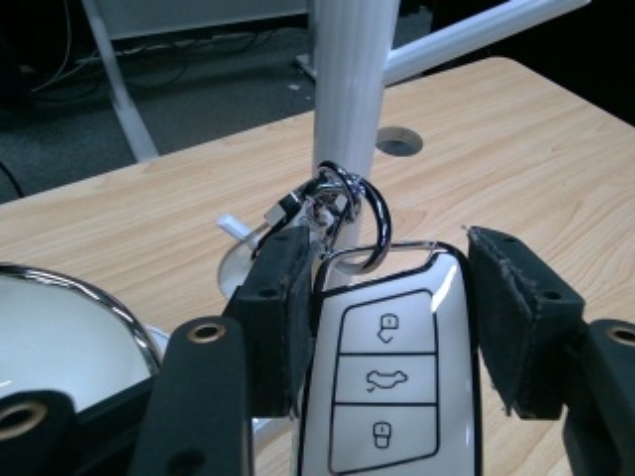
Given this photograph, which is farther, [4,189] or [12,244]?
[4,189]

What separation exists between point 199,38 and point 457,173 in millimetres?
1849

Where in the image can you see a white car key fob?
[385,381]

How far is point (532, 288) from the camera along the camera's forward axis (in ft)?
0.24

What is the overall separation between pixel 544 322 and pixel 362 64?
77 millimetres

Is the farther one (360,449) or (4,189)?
(4,189)

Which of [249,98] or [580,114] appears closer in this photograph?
[580,114]

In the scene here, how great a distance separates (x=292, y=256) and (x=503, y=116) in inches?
17.10

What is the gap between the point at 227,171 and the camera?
0.38 metres

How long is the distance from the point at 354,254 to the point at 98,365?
0.499ft

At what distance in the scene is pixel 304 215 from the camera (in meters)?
0.11

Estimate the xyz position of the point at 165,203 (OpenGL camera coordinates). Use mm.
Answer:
(-120, 28, -351)

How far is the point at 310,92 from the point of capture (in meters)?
1.69

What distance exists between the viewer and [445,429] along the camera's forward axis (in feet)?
0.25

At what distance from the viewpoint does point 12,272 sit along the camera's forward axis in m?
0.18

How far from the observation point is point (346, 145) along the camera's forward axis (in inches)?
4.53

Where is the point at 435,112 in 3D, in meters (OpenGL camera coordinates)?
(0.125, 0.133, -0.448)

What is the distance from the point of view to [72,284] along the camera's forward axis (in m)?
0.19
